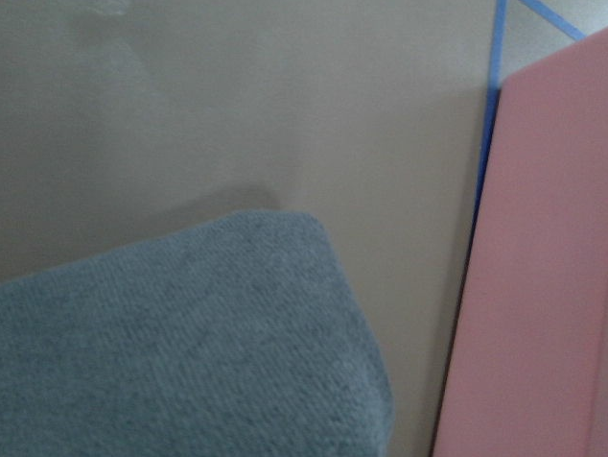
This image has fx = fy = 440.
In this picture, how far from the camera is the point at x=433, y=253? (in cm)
26.9 cm

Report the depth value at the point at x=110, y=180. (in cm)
18.1 cm

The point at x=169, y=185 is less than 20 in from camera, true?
yes

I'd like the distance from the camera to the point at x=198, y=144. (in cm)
19.9 cm

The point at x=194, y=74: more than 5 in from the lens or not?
yes

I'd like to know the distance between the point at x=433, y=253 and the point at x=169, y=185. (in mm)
161 mm

